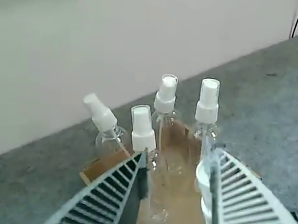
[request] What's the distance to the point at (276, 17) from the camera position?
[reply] Around 61.9 cm
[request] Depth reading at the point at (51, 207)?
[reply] Around 38.0 cm
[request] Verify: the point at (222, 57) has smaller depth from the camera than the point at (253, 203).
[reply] Nope
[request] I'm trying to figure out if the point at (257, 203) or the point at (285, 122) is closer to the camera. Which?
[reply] The point at (257, 203)
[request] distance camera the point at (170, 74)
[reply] Around 56.5 cm
